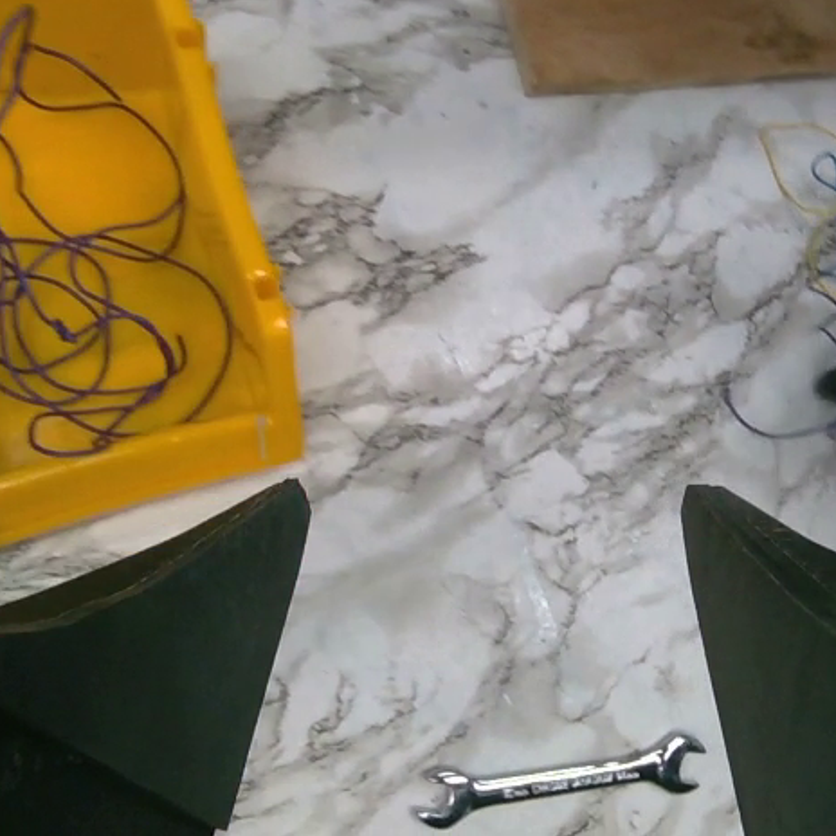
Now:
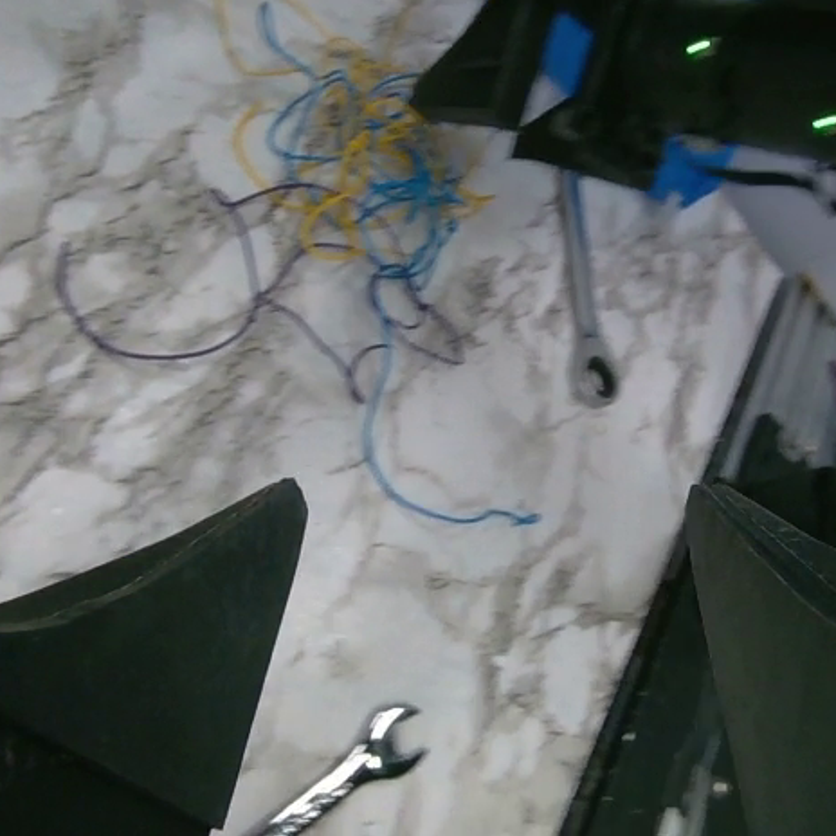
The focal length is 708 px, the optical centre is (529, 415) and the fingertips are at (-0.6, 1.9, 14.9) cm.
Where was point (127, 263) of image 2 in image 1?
[646, 322]
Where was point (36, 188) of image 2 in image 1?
[614, 251]
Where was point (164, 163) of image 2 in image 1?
[696, 253]
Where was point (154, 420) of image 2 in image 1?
[620, 442]
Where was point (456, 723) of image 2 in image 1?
[723, 780]
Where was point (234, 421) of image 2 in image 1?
[669, 465]
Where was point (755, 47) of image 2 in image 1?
out of view
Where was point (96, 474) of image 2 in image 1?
[574, 465]
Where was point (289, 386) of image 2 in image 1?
[714, 453]
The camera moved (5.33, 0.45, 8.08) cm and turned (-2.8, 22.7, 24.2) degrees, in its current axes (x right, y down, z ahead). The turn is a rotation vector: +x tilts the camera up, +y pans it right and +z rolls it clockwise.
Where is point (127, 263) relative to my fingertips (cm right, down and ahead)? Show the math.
Same point in image 1: (646, 322)
Lens distortion: small
Corrected for the turn = (646, 322) rotated by (2.8, -22.7, -24.2) degrees = (311, 304)
Parallax in x = 311 - 127 = 184 px
Pixels from centre = 311 - 529 = -218 px
Depth = (focal length * move right - pixels from centre * move ahead) / parallax = (708 * 5.33 - (-218) * 8.08) / 184 = (3773.64 - (-1761.44)) / 184 = 5535.08 / 184 = 30.1 cm
Right of the camera: about -17.3 cm
Down from the camera: about -6.5 cm
From the fingertips = (right, down, depth) - fingertips = (-17.3, -6.5, 30.1) - (-0.6, 1.9, 14.9) = (-16.7, -8.4, 15.2) cm
Would closing now pinch that exact spot? no
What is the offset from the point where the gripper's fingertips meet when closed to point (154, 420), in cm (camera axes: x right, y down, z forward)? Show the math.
Same point in image 1: (620, 442)
Lens distortion: small
Corrected for the turn = (620, 442) rotated by (2.8, -22.7, -24.2) degrees = (339, 428)
Parallax in x = 339 - 154 = 185 px
Pixels from centre = 339 - 529 = -190 px
Depth = (focal length * move right - pixels from centre * move ahead) / parallax = (708 * 5.33 - (-190) * 8.08) / 185 = (3773.64 - (-1535.2)) / 185 = 5308.84 / 185 = 28.7 cm
Right of the camera: about -15.4 cm
Down from the camera: about 0.2 cm
From the fingertips = (right, down, depth) - fingertips = (-15.4, 0.2, 28.7) - (-0.6, 1.9, 14.9) = (-14.8, -1.7, 13.8) cm
Would closing now pinch that exact spot? no
